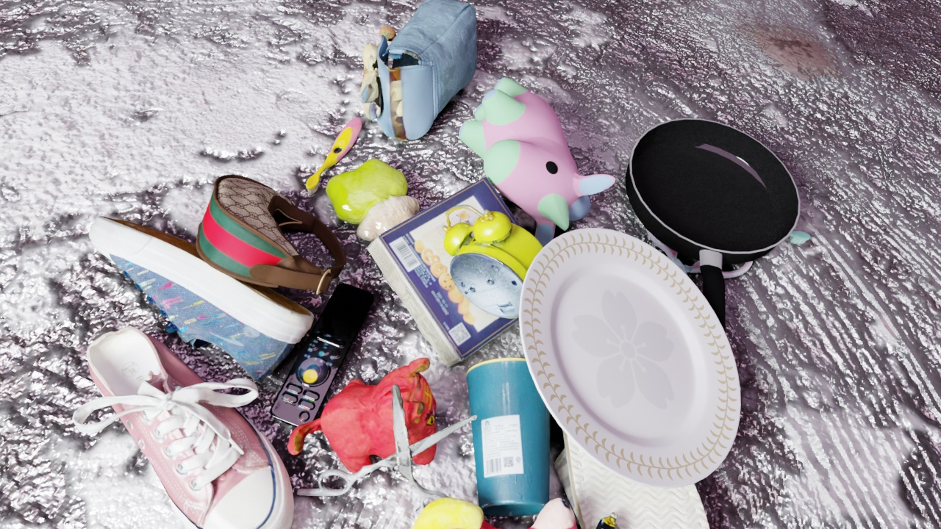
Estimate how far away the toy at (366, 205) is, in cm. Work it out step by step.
Edges: (337, 216), (406, 180)
Physical span across the line of sight ≈ 8.4 cm
Span in pixels = √((406 - 337)² + (216 - 180)²) = 78 px
Focal length ≈ 670 px
Distance = focal length × physical span / span in pixels = 670 × 8.4 / 78 = 72.2 cm
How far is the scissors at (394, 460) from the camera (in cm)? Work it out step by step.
Edges: (297, 493), (476, 416)
Physical span across the line of sight ≈ 15.7 cm
Span in pixels = √((476 - 297)² + (493 - 416)²) = 195 px
Distance = focal length × physical span / span in pixels = 670 × 15.7 / 195 = 53.9 cm
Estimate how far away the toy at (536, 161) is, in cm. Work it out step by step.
Edges: (482, 99), (586, 214)
Physical span across the line of sight ≈ 18.0 cm
Span in pixels = √((586 - 482)² + (214 - 99)²) = 155 px
Distance = focal length × physical span / span in pixels = 670 × 18.0 / 155 = 77.8 cm
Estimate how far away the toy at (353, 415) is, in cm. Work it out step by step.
Edges: (291, 454), (431, 388)
Physical span across the line of sight ≈ 13.1 cm
Span in pixels = √((431 - 291)² + (454 - 388)²) = 155 px
Distance = focal length × physical span / span in pixels = 670 × 13.1 / 155 = 56.6 cm
